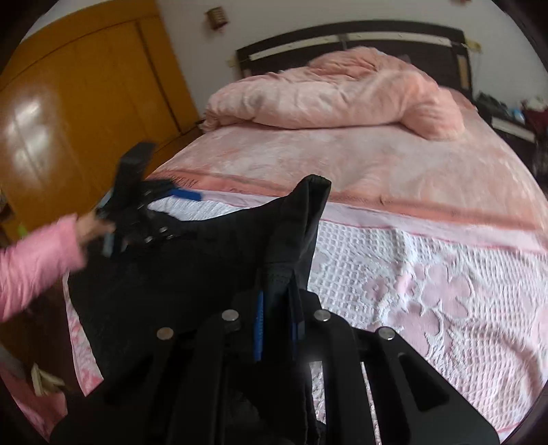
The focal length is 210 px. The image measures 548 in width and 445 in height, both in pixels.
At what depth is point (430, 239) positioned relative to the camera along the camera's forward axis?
0.871 feet

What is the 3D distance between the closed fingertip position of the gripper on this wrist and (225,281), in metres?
0.089

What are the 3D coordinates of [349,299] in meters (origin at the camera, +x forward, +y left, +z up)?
(0.251, -0.098, -0.097)

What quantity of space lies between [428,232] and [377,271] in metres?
0.119

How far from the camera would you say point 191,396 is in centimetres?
3.8

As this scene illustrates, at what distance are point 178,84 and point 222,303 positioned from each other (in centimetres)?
251.4

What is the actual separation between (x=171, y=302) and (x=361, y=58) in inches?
53.51

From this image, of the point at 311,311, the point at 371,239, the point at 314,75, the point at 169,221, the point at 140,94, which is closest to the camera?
the point at 311,311

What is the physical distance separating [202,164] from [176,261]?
24.85 inches

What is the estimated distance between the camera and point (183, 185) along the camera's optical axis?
674 millimetres

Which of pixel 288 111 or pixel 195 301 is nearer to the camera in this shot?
pixel 195 301

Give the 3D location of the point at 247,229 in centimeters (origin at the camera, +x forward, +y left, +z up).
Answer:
(22.2, 2.9, -0.5)

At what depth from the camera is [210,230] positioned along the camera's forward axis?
0.239 metres

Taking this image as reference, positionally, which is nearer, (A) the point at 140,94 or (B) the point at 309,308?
(B) the point at 309,308

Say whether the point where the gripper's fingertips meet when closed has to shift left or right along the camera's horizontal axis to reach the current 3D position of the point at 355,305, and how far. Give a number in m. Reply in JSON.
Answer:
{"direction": "right", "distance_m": 0.102}

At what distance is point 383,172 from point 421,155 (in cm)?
15.5

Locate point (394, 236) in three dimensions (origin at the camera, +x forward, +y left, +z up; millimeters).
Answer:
(290, -186, -18)

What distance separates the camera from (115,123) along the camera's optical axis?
1368 mm

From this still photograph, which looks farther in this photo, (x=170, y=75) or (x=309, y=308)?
(x=170, y=75)

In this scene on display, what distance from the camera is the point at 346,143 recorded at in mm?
579

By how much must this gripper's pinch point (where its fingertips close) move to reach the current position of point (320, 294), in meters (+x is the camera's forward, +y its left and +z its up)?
(0.141, -0.060, -0.057)

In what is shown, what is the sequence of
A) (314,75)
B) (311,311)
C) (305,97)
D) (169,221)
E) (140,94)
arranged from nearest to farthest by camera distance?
(311,311), (169,221), (305,97), (314,75), (140,94)

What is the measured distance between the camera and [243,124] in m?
1.068

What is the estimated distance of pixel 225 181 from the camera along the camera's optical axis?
587 mm

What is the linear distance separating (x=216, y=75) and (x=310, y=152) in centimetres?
186.5

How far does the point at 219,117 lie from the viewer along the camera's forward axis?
1.151 metres

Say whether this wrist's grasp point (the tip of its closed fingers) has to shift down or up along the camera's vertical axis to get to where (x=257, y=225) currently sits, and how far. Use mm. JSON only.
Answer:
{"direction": "up", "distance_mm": 36}
